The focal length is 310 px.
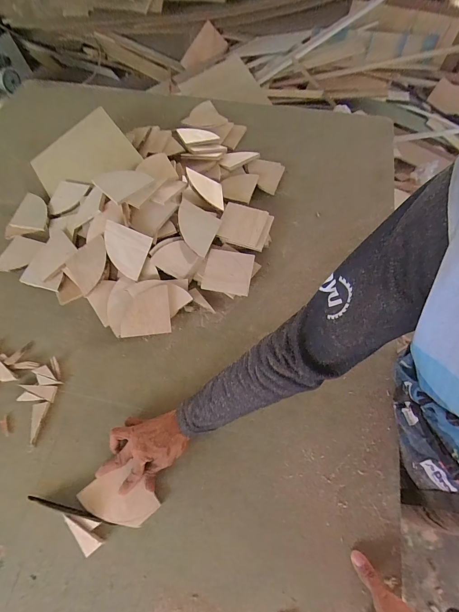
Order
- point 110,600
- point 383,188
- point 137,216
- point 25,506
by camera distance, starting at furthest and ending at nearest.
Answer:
point 383,188
point 137,216
point 25,506
point 110,600

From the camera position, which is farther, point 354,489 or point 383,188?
point 383,188

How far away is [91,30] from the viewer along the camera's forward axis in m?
1.78

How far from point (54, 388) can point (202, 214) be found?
468 millimetres

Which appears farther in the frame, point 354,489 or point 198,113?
point 198,113

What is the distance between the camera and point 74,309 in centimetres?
67.4

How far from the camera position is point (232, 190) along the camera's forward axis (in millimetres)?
761

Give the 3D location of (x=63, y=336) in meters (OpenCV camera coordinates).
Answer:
(-0.346, 0.065, 0.654)

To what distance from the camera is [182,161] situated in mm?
811

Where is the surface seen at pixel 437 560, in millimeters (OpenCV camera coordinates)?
(713, 874, 1074)

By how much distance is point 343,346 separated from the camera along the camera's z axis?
0.34m

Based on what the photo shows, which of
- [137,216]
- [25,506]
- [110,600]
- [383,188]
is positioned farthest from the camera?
[383,188]

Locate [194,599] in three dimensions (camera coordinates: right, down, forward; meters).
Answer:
(-0.052, 0.433, 0.462)

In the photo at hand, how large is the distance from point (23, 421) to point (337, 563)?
1.898ft

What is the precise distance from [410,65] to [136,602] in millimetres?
1933

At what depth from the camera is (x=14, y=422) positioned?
0.57 meters

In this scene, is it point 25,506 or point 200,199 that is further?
point 200,199

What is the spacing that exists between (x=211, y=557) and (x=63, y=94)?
1.25 meters

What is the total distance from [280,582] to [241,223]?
0.65 metres

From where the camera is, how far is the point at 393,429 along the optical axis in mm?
550

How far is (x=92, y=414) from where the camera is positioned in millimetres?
583

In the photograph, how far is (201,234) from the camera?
27.38 inches

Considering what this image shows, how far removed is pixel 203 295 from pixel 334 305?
0.37m
